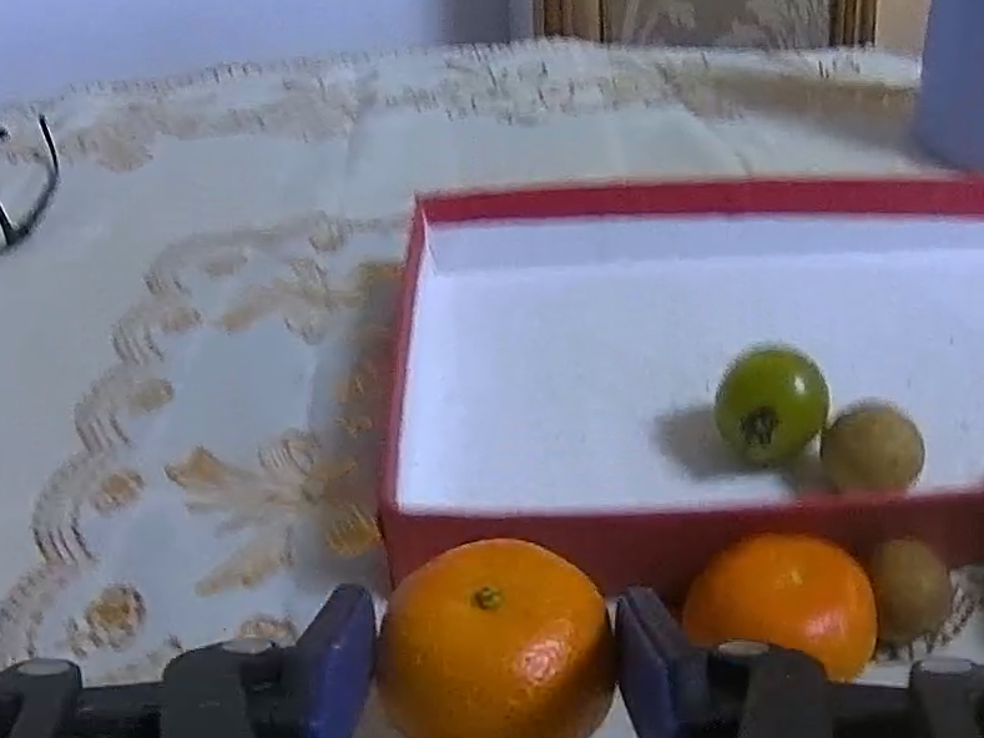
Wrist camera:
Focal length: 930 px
Q1. Measured against the red box seen at (570, 325), does the green fruit seen at (771, 404) sit left or right in the frame?
A1. Right.

Q2. Is a finger opening of 0.06 metres too small for the green fruit seen at (771, 404)? Write 1 for yes and 0 for no.
A2. 0

Q3. Tell me whether the green fruit seen at (771, 404) needs to go down or up in the image to reach the orange seen at (494, 668).
A3. Down.

Q4. As the image shows it, is the green fruit seen at (771, 404) left or right of the orange seen at (494, 668)?
A4. Right.

Q5. The orange seen at (494, 668) stays put while the green fruit seen at (771, 404) is moved to it. Is that move closer to the camera or farther from the camera?
A5. Closer.

Q6. In this photo, which way must the orange seen at (494, 668) travel vertically to reach the red box seen at (570, 325): up or down?
A6. Up.

Q7. Would you say the orange seen at (494, 668) is farther from the viewer than the red box seen at (570, 325), or closer to the viewer?
A7. Closer.

